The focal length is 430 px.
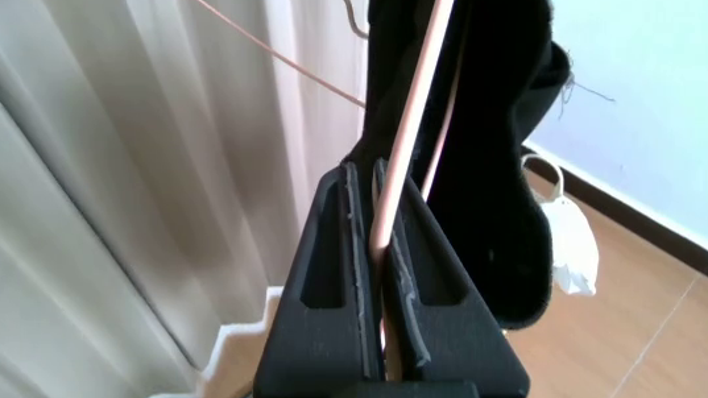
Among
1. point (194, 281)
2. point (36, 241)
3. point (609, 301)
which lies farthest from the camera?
point (609, 301)

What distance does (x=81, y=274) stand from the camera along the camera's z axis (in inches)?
28.65

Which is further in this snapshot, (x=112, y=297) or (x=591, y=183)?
(x=591, y=183)

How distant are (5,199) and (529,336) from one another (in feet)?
4.30

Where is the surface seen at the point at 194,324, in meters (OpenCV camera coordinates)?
(-0.409, 0.322, 1.069)

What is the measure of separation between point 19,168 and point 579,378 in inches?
53.85

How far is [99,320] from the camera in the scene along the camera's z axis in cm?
82.1

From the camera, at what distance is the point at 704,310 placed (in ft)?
4.42

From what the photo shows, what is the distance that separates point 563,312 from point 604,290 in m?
0.18

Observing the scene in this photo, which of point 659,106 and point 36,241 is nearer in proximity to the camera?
point 36,241

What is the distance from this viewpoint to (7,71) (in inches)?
19.42

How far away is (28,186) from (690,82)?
157.4 cm

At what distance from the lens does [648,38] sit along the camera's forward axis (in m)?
1.24

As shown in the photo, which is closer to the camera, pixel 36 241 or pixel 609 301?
pixel 36 241

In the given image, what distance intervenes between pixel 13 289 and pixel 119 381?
0.43m

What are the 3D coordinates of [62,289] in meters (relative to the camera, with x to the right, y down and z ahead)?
(-0.511, 0.158, 0.716)

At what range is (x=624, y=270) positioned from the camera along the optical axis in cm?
146.1

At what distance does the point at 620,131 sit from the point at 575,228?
573mm

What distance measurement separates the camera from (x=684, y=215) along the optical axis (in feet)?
4.69

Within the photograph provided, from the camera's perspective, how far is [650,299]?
137.6 centimetres

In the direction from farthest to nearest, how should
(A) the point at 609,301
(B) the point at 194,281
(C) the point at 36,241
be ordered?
(A) the point at 609,301, (B) the point at 194,281, (C) the point at 36,241

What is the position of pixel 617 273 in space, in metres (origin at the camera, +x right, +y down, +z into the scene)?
(0.872, 0.247, 1.453)

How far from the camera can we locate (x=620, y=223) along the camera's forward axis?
1.61 m
